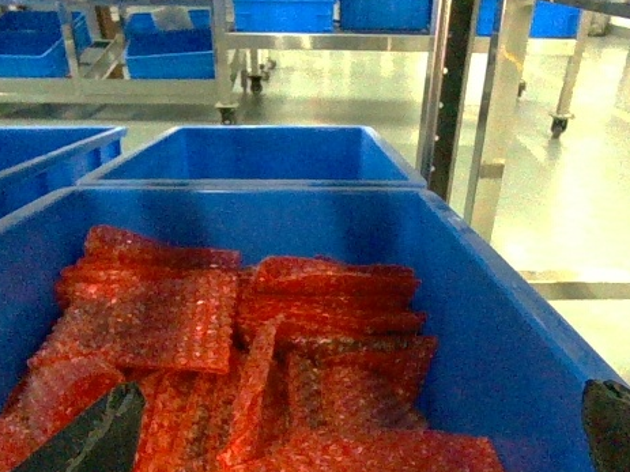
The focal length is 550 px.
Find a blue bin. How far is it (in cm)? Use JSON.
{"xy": [244, 155], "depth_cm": 95.4}
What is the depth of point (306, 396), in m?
0.360
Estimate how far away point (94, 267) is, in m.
0.456
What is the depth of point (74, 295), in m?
0.436
